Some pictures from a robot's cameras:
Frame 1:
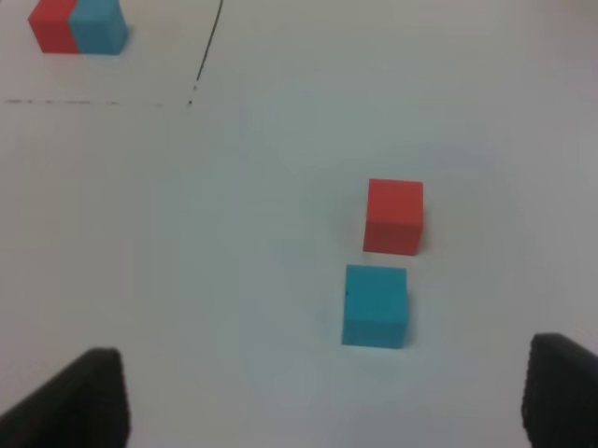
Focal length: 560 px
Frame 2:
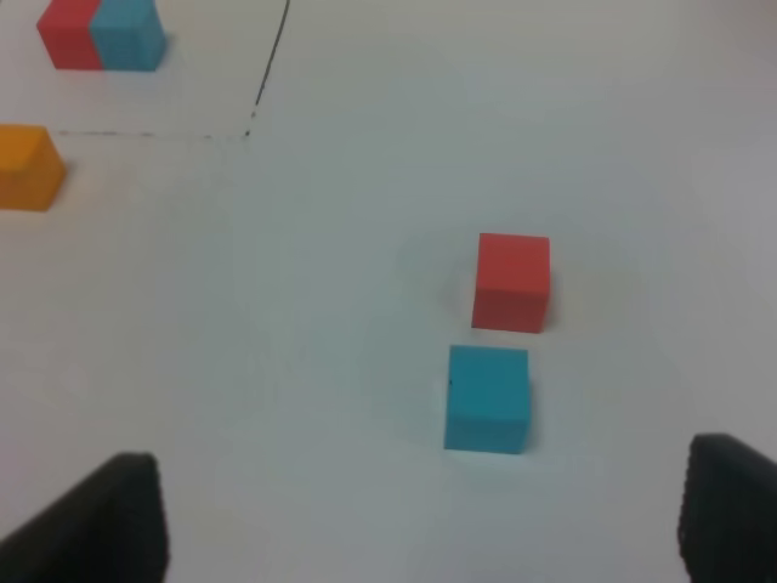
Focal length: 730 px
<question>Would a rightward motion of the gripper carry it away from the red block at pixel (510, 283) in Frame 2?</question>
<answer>no</answer>
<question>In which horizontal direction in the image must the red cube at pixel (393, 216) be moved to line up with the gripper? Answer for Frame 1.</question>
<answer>left</answer>
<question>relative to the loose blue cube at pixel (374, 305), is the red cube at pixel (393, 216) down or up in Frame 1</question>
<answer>up</answer>
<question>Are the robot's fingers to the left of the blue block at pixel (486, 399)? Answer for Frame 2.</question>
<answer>yes</answer>
